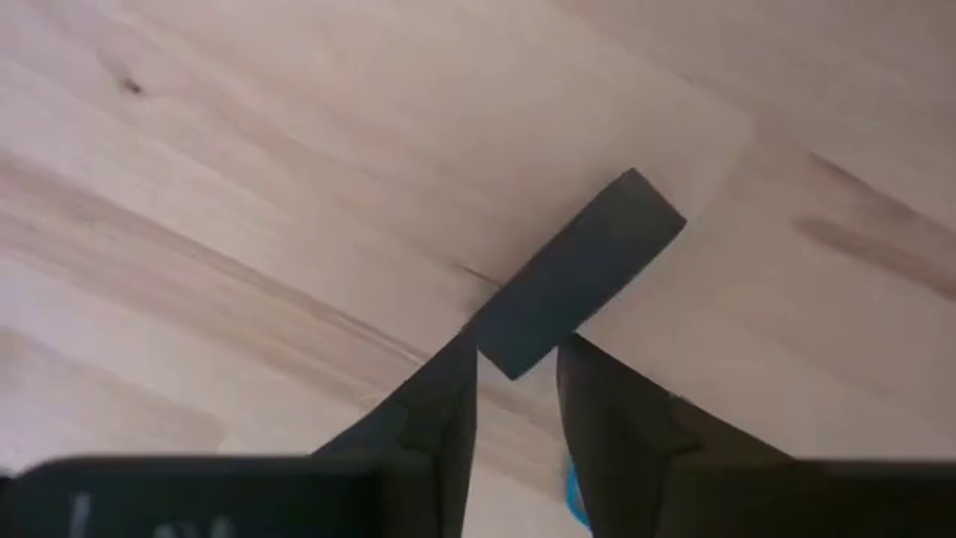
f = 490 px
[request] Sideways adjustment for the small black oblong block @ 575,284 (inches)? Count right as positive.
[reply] 0.5
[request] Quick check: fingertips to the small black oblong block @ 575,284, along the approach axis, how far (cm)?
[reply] 1.1
